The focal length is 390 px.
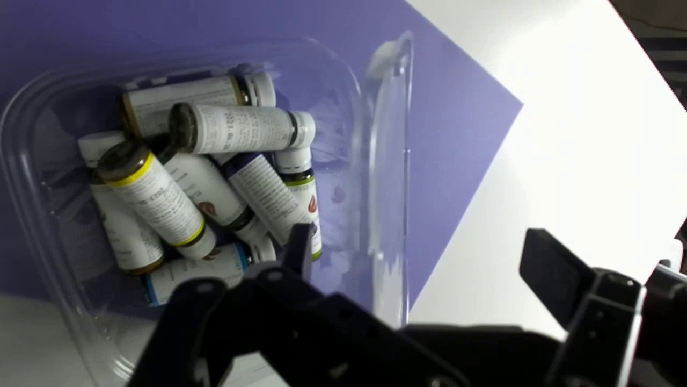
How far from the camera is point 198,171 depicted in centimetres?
21.4

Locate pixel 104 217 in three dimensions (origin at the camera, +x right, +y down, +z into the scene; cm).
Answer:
(-12.7, 1.2, 20.7)

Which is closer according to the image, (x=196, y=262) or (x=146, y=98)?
(x=146, y=98)

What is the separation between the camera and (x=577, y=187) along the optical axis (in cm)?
40.7

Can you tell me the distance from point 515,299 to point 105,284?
0.38m

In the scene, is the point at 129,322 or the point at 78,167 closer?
the point at 78,167

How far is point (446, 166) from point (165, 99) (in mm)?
212

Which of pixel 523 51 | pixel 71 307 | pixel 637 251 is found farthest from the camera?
pixel 637 251

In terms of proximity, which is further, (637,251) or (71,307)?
(637,251)

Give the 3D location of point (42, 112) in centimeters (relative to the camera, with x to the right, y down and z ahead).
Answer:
(-14.9, -4.1, 19.4)

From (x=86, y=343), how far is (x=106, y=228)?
8.4 cm

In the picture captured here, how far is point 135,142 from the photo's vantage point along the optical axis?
0.617 feet

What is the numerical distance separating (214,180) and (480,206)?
235 mm

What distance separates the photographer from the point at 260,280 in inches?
4.45

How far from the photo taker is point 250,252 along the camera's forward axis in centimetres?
24.9

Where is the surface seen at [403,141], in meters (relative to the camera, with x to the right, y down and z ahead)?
(0.043, -0.040, 0.293)

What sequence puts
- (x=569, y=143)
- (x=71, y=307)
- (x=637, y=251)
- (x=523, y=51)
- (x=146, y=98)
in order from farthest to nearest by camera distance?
(x=637, y=251) > (x=569, y=143) > (x=523, y=51) > (x=71, y=307) > (x=146, y=98)

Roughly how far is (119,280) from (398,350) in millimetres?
215

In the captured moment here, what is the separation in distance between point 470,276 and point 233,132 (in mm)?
276

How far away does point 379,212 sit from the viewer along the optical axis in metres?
0.30

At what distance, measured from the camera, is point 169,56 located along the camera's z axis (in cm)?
21.2

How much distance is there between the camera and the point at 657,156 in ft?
1.49

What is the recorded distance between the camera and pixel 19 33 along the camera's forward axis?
18.4 cm
